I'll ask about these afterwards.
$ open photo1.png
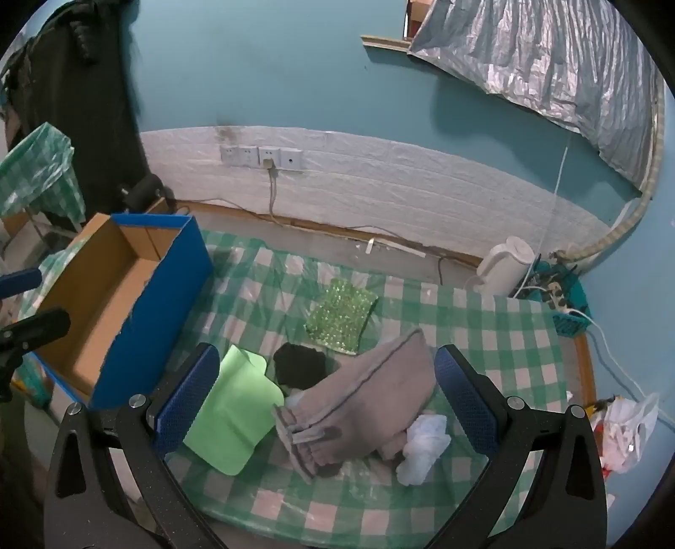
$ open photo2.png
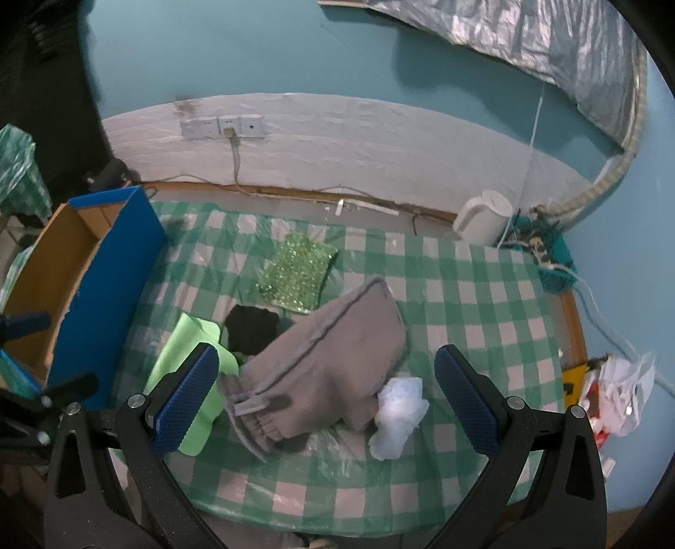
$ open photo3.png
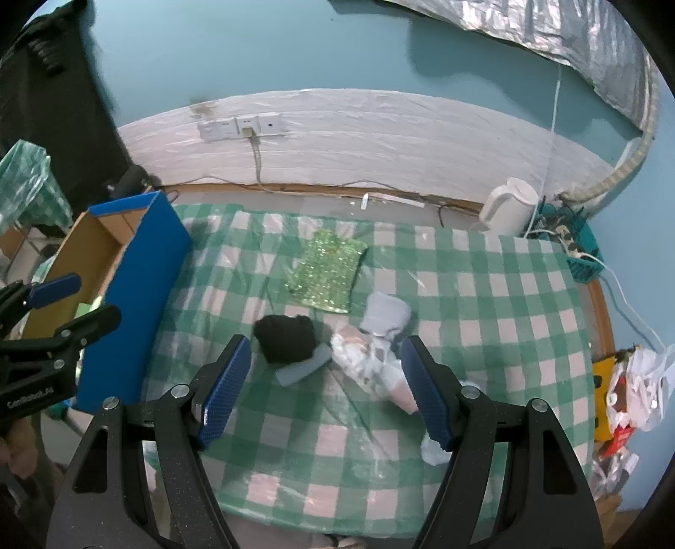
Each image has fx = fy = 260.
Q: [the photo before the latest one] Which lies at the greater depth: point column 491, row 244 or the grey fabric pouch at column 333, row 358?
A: Point column 491, row 244.
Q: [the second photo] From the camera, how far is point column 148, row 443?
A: I'd estimate 45 mm.
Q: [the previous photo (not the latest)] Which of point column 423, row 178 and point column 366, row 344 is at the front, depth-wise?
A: Point column 366, row 344 is closer to the camera.
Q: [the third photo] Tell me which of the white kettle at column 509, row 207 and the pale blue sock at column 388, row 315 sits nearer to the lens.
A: The pale blue sock is closest.
